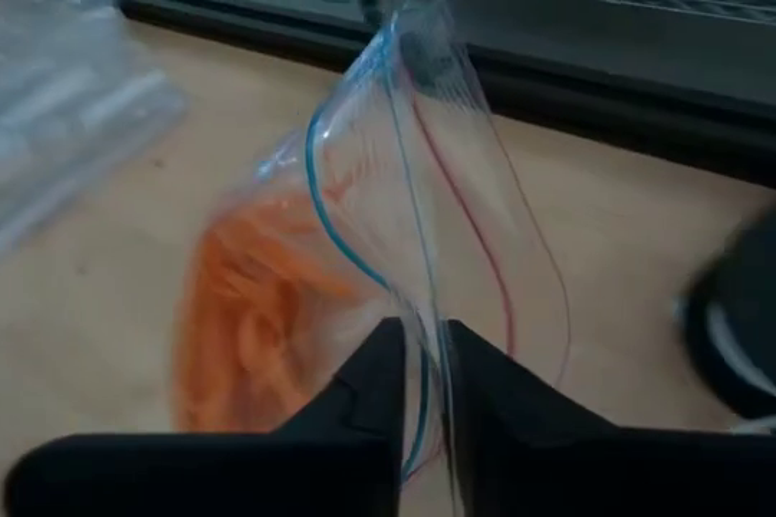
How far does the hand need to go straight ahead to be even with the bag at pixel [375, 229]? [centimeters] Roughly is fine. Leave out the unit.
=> 9
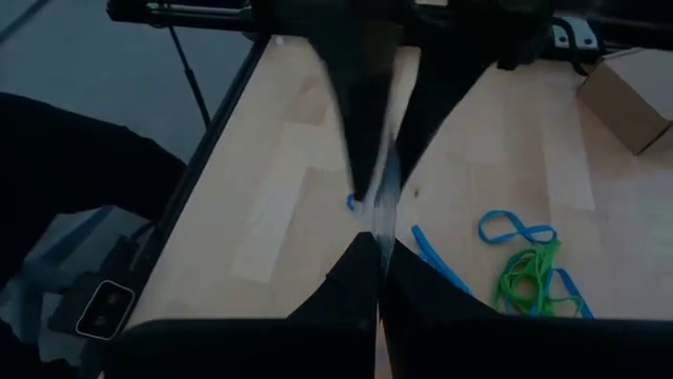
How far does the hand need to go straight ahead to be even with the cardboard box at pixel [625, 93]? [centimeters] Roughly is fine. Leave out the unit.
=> 28
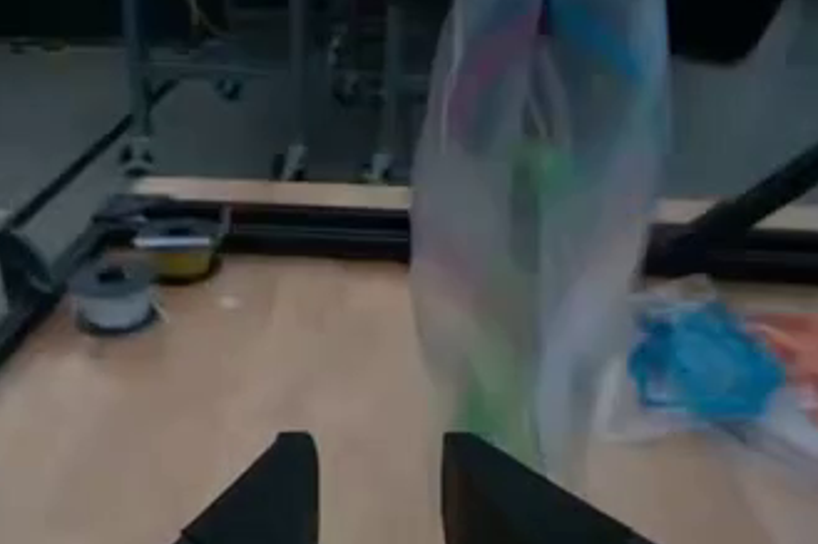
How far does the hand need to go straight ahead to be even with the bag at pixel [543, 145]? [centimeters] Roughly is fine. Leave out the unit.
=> 7
